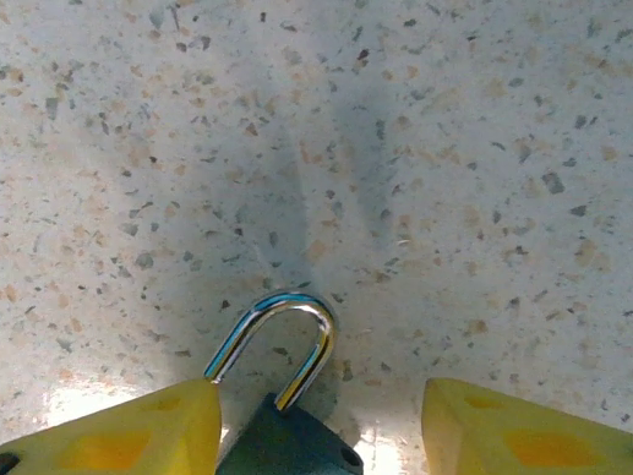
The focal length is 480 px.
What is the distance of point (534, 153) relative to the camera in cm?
9.3

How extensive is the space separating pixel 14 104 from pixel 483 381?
112 millimetres

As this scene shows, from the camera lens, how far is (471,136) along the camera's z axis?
9.3 cm

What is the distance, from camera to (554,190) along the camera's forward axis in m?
0.094

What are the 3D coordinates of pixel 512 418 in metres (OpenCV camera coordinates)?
(0.030, 0.028, 0.074)

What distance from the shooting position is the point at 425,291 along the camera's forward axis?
0.323 feet

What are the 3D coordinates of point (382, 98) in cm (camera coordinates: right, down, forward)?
(1.3, -2.7, 9.3)

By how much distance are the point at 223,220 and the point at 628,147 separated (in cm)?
8.1

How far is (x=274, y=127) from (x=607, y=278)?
74 mm

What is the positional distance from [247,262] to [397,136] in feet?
0.129

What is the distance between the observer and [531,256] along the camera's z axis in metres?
0.097

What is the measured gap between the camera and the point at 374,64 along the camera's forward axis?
0.300 feet

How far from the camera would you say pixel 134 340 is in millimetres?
102

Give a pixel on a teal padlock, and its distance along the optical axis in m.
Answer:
[282,456], 0.090 m

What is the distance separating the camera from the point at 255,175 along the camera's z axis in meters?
0.096
